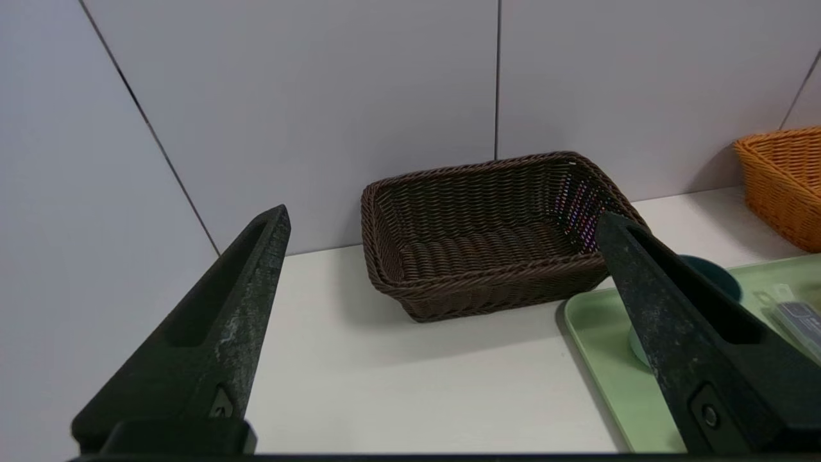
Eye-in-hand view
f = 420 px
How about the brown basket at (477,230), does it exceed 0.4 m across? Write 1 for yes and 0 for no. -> 0
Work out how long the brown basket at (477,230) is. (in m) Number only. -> 0.296
